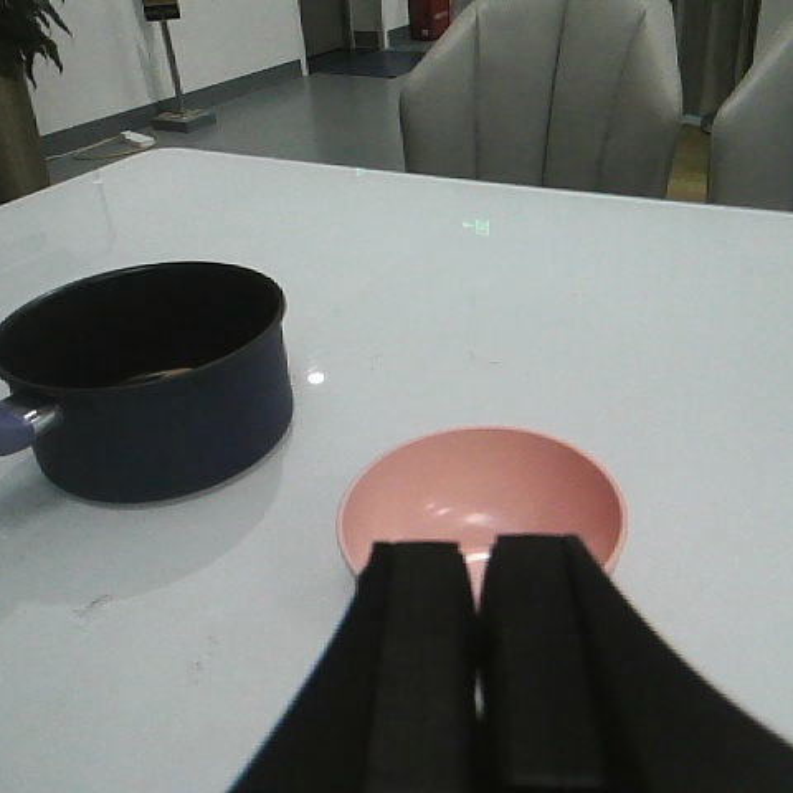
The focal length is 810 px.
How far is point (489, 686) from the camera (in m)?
0.087
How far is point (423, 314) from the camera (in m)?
0.682
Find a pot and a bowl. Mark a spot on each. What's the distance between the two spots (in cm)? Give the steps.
Pot: pixel (137, 397), depth ≈ 43.4 cm
Bowl: pixel (468, 486), depth ≈ 43.8 cm
Difference in the image plane ≈ 18.2 cm
Depth difference = 43.8 − 43.4 = 0.4 cm
Total distance = √(difference in the image plane² + depth difference²) = √(18.2² + 0.4²) = 18.2 cm
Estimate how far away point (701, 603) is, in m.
0.401
